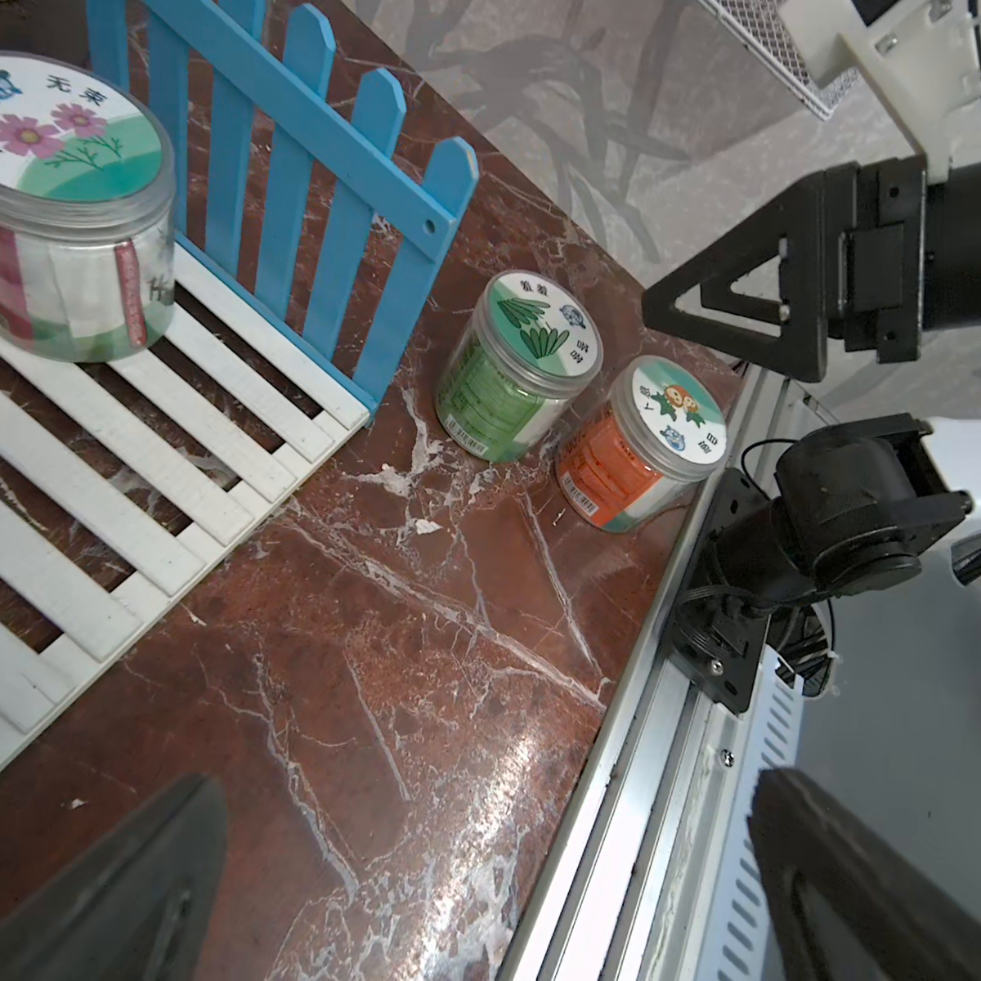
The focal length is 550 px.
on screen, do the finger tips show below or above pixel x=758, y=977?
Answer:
Above.
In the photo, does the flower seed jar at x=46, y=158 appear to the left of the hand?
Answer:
Yes.
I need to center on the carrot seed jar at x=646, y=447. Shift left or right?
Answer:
Right.
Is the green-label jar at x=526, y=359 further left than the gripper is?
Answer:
No.
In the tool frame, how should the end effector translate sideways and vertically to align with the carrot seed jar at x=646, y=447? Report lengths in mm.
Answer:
Right 97 mm and down 42 mm.
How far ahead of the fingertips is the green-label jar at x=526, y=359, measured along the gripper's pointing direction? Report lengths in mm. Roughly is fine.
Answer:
Around 247 mm.
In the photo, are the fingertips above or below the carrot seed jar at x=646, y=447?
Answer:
Below.
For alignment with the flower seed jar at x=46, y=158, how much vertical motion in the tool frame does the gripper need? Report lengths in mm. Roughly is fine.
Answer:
Up 99 mm.
